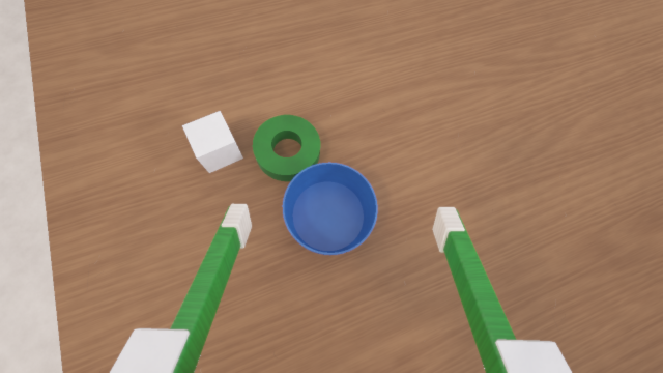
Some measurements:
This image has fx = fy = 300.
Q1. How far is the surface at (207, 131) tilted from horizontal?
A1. 0°

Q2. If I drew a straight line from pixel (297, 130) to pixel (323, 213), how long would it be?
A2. 9.4 centimetres

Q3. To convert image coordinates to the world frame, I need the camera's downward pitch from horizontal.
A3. 70°

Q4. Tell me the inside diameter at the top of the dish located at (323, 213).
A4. 8.5 centimetres

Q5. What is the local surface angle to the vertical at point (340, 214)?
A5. 90°

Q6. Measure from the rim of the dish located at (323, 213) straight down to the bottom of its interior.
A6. 3.5 centimetres

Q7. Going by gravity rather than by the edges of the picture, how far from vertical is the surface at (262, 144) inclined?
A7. 90°

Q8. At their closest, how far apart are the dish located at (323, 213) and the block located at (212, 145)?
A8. 6.8 centimetres

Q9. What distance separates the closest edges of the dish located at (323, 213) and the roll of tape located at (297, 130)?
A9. 0.8 centimetres

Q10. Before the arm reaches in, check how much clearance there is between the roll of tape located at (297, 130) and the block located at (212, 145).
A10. 1.3 centimetres

